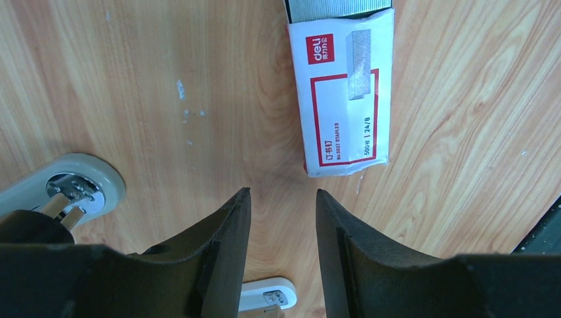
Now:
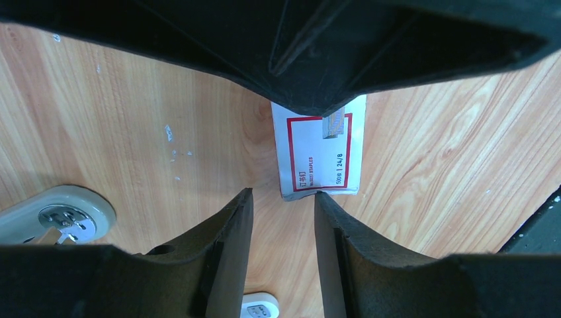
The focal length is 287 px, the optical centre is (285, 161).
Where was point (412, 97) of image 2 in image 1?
[440, 40]
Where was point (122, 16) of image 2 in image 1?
moved
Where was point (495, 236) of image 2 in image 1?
[532, 208]
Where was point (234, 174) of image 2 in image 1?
[249, 137]
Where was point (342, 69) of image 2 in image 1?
moved
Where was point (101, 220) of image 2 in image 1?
[110, 192]
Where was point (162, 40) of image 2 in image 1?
moved
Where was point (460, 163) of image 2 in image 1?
[493, 119]
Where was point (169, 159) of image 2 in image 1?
[181, 120]
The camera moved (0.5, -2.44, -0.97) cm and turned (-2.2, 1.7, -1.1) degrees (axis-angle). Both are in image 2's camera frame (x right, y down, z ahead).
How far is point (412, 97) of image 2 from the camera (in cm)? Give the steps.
In image 1: (440, 40)
Lens distortion: small
With the camera's turn undone = (440, 40) rotated by (2.2, -1.7, 1.1) degrees = (434, 32)
Parallax in y = 32 − 97 = -65 px
Pixels from centre = 32 − 161 = -129 px
Depth = (focal length × move down − pixels from centre × move ahead) ÷ parallax = (287 × (-2.44) − (-129) × (-0.97)) ÷ (-65) = (-700.28 − 125.13) ÷ (-65) = -825.41 ÷ (-65) = 12.7 cm
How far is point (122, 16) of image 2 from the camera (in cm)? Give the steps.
In image 1: it moved, so can't triangulate
Depth ≈ 4.7 cm
